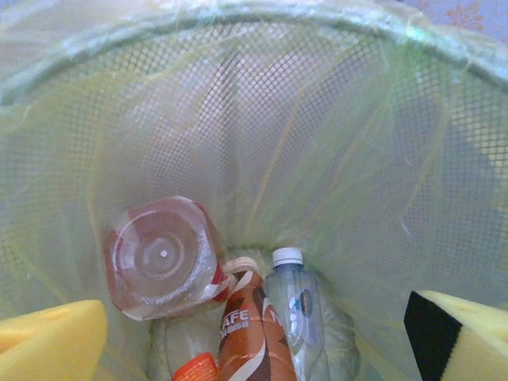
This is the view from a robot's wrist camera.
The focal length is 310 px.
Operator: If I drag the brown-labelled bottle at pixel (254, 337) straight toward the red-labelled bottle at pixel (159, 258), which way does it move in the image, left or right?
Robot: left
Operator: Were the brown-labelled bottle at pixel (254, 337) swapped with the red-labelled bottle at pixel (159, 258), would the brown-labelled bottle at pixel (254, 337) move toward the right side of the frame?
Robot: no
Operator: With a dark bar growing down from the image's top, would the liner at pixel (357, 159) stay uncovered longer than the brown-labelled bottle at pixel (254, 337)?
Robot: no
